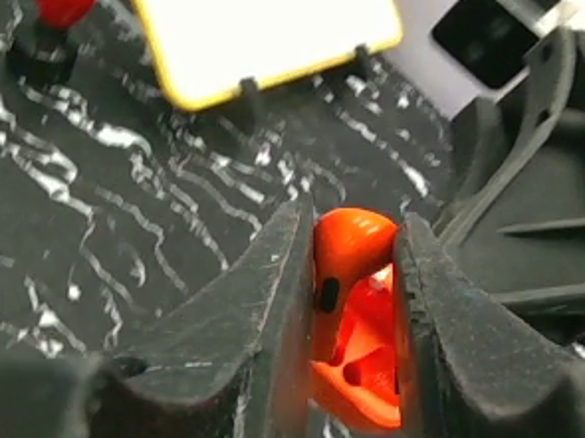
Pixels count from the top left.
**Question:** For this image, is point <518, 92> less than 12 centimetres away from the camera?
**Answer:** Nope.

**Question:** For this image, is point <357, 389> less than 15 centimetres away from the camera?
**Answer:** Nope.

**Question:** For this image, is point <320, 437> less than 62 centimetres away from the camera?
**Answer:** Yep.

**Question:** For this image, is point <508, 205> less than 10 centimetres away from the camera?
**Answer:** Nope.

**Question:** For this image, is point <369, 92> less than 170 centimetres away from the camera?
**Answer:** Yep.

